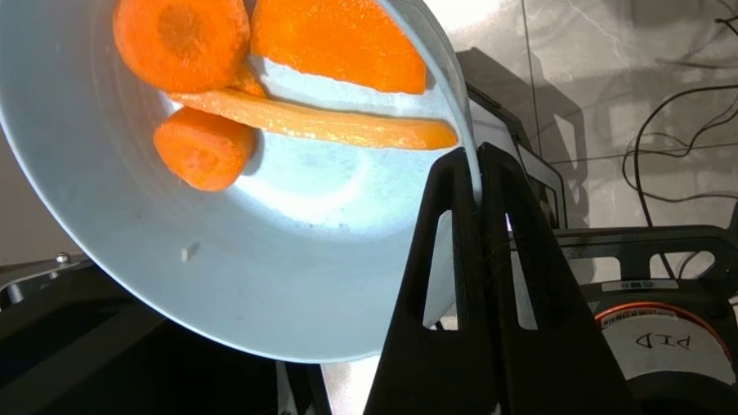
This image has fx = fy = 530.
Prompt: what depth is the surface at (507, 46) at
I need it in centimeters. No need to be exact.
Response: 100 centimeters.

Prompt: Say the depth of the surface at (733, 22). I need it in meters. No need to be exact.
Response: 0.87 meters.

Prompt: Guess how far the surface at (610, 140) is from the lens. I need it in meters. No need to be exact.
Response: 1.02 meters.

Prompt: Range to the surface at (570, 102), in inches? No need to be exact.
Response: 40 inches.

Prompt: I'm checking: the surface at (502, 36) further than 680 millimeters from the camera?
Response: Yep.

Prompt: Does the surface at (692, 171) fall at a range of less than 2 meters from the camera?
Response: Yep.

